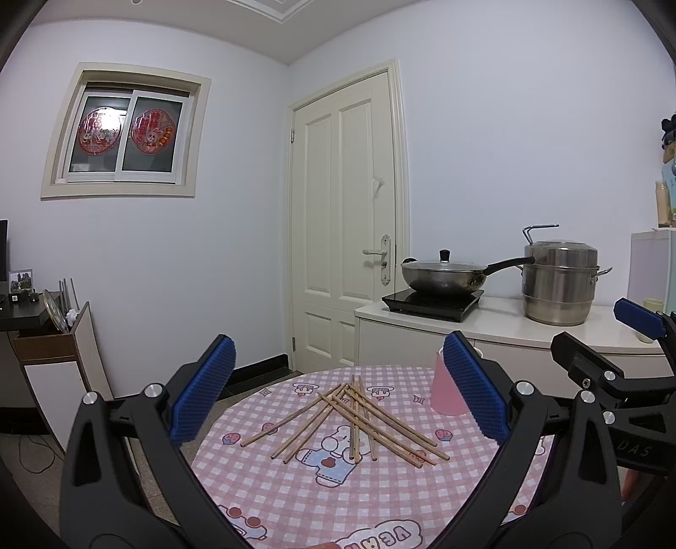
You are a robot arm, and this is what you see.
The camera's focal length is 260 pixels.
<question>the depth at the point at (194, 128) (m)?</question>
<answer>1.3m</answer>
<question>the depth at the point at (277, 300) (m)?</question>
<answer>1.8m</answer>
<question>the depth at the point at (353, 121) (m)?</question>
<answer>1.4m</answer>
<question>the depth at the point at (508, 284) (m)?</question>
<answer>0.9m</answer>
